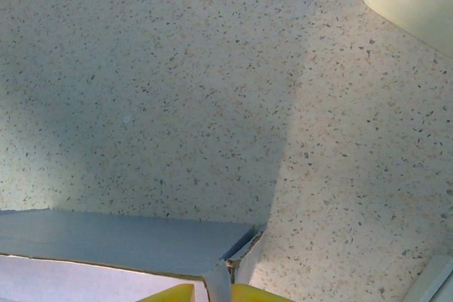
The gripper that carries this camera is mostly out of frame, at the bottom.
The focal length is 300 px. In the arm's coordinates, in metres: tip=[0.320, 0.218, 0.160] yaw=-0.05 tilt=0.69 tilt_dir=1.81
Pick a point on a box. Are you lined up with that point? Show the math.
Box: pixel (82, 265)
Spot straight below the gripper: (221, 292)
Offset right in the image ≈ -0.055 m
Offset up in the image ≈ 0.009 m
Image right, in the arm's axes = (cos(yaw), sin(yaw)) = (cos(-0.05), sin(-0.05)) = (0.999, -0.050)
Image up, in the arm's axes = (-sin(yaw), cos(yaw)) = (0.050, 0.999)
Move = offset right · image right + offset up · image up = -0.055 · (0.999, -0.050) + 0.009 · (0.050, 0.999) = (-0.054, 0.012) m
Target = tip + move = (0.320, 0.218) + (-0.054, 0.012) = (0.266, 0.230) m
Distance to move = √((-0.054)² + 0.012²) = 0.055 m
Lined up (within 0.02 m)? 0.055 ≥ 0.02, so no
